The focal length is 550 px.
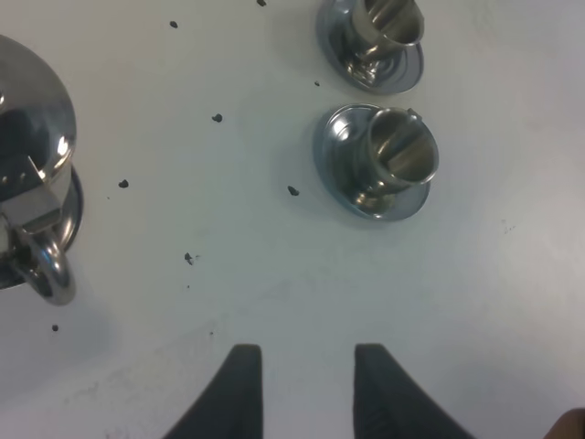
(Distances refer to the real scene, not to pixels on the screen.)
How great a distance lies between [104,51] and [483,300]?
0.31m

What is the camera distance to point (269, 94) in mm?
384

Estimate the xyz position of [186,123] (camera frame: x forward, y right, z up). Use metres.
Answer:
(0.350, -0.070, 0.063)

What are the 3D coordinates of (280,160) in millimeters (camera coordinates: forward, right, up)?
(370, -12, 42)

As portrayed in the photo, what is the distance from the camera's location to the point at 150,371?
29.4cm

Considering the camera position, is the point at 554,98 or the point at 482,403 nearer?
the point at 482,403

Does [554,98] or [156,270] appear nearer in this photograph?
[156,270]

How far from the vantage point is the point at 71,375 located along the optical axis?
0.915 ft

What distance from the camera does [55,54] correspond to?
32.8cm

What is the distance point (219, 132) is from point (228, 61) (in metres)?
0.06

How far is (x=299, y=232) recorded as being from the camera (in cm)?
35.8

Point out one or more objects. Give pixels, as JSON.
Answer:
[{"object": "teapot", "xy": [29, 155]}]

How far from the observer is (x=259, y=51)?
392mm

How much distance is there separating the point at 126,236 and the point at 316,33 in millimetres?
217

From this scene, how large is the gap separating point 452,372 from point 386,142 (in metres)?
0.16

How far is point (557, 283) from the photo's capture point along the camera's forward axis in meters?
0.44

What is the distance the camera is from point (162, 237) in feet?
1.05
